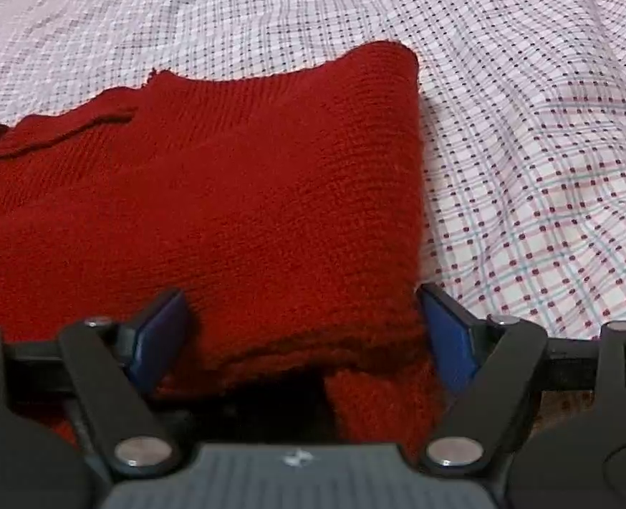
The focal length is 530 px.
pixel 359,14 observed depth = 12.3 in.
farther item, pixel 568,323 vs pixel 61,31 = Pixel 61,31.
depth of pixel 534,299 = 5.7 in.
